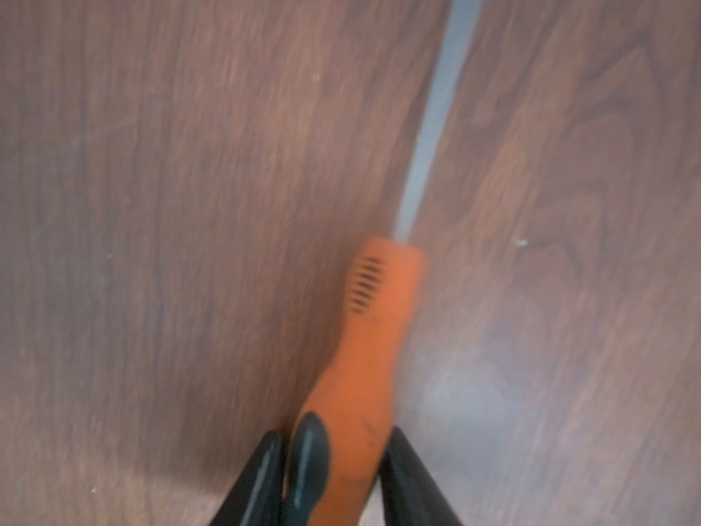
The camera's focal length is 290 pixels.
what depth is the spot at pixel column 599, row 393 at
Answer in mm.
99 mm
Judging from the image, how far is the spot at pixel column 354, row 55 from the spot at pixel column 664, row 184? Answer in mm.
93 mm
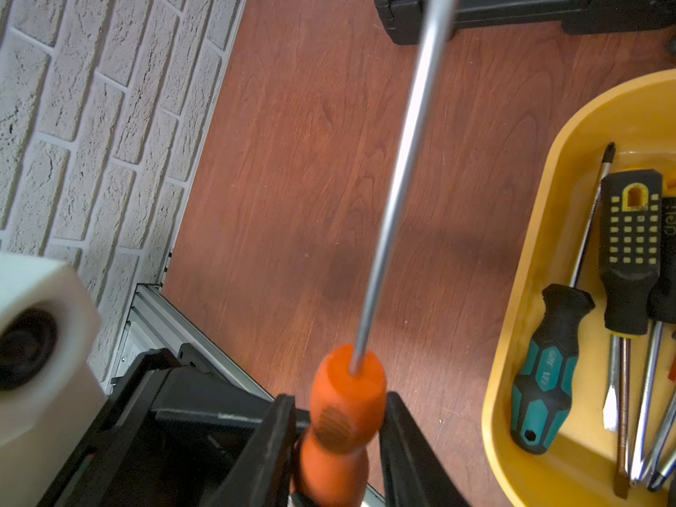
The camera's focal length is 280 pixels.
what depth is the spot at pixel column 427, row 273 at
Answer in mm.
270 mm
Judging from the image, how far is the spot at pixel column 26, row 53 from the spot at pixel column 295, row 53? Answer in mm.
379 mm
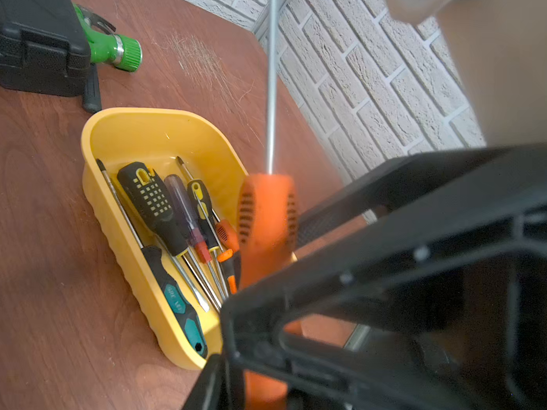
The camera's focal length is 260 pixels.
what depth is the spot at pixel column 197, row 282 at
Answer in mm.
266 mm
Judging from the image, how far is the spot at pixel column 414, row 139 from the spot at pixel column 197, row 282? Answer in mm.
559 mm
